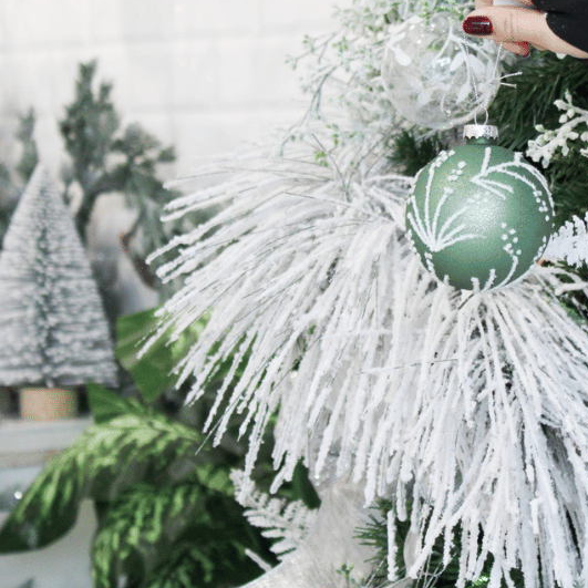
1. Which of the green glass ball ornament near (478, 214) and the spot at (265, 181) is at the front, depth-wise?
The green glass ball ornament near (478, 214).
2. How far is the spot at (378, 281) from where the picture was taken?
Around 72.9 centimetres.
3. I want to know how far the spot at (379, 206) is from the camera.
Around 80.2 centimetres.
4. how far away is the spot at (265, 243) from the camera in this shot
Around 78.9 centimetres.
5. Calculate the distance from the spot at (378, 281) to the green glass ball ornament near (478, 214).
Around 9.8 centimetres.
